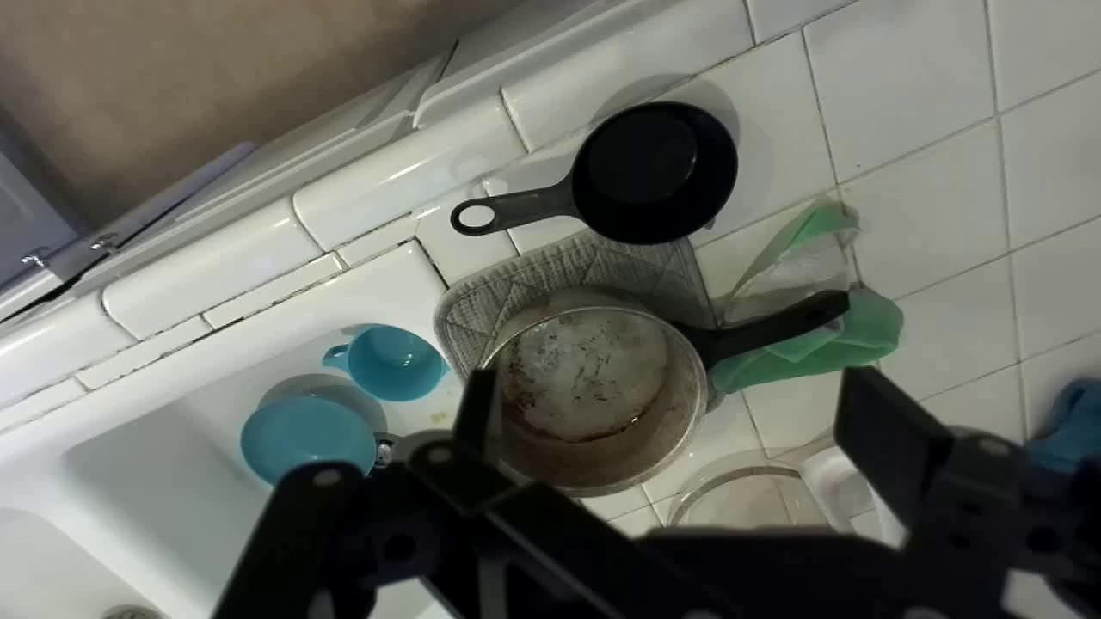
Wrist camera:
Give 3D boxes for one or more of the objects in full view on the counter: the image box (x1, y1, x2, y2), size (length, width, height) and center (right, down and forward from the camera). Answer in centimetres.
small black frying pan: [451, 102, 738, 244]; [17.4, 7.5, 4.5]; [3.1, -7.2, 40.9] cm

